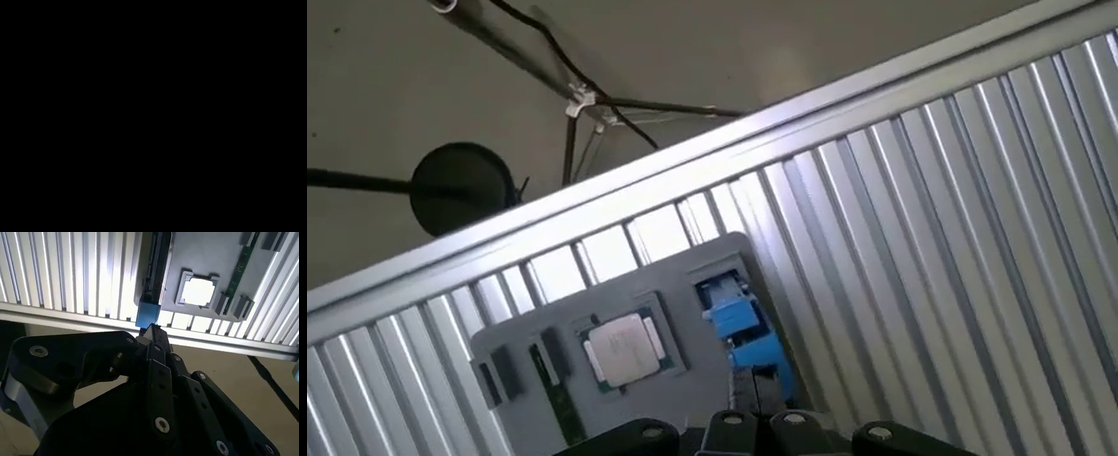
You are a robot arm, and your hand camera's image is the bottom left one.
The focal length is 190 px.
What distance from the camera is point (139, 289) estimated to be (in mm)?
314

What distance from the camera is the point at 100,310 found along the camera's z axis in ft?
1.12

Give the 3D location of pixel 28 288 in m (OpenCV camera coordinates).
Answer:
(-0.212, -0.096, 0.323)

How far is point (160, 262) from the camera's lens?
0.16 m

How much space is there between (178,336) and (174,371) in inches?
10.57

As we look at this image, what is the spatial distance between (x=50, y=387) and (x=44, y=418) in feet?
0.04

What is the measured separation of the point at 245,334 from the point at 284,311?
0.251 feet

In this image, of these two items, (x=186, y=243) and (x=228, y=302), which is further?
(x=228, y=302)

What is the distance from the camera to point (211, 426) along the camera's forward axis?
0.08 meters

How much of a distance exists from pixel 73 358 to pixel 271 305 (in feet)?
1.22

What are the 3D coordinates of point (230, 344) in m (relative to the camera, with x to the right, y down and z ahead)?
(0.171, 0.002, 0.388)

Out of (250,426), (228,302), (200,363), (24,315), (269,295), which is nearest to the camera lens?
(250,426)

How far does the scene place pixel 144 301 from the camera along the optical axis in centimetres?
17.0

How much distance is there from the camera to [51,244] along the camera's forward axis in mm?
282

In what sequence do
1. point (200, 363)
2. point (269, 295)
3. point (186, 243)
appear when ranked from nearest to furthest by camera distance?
point (186, 243) → point (269, 295) → point (200, 363)

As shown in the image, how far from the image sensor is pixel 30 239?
0.921 ft

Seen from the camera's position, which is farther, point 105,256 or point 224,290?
point 224,290

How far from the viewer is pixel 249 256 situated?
0.26m

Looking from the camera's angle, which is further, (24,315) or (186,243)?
(24,315)

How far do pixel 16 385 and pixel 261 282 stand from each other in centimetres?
36.7

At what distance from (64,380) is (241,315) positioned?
12.44 inches

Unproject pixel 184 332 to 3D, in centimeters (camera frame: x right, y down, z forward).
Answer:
(7.1, -2.0, 36.8)

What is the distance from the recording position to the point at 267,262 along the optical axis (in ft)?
0.96
